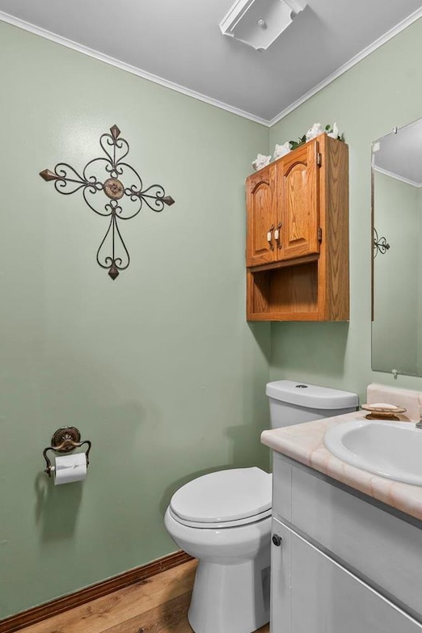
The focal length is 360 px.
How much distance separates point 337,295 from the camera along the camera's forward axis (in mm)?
1657

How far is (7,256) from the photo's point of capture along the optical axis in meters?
1.54

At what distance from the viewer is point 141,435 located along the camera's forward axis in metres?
1.79

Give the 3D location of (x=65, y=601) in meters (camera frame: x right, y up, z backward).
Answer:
(-0.64, -1.26, -1.57)

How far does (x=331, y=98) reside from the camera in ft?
5.96

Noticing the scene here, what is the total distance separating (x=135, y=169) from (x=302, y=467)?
153 centimetres

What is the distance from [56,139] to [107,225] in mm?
394

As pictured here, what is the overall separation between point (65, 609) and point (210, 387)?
1177mm

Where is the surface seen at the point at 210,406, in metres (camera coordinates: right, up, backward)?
(0.00, -0.50, -1.99)

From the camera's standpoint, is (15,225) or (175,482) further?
(175,482)

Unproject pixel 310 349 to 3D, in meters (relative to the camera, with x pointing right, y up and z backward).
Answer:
(0.54, -0.18, -1.93)

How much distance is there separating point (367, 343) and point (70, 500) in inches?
59.2

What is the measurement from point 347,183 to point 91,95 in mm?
1226

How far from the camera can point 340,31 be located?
1.53 m

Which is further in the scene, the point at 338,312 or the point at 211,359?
the point at 211,359

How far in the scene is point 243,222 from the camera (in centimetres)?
215

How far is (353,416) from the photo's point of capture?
4.57 ft

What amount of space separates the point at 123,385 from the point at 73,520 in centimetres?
63

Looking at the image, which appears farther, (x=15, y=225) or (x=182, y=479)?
(x=182, y=479)

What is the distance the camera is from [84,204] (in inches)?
66.7

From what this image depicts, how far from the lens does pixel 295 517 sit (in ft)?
3.50
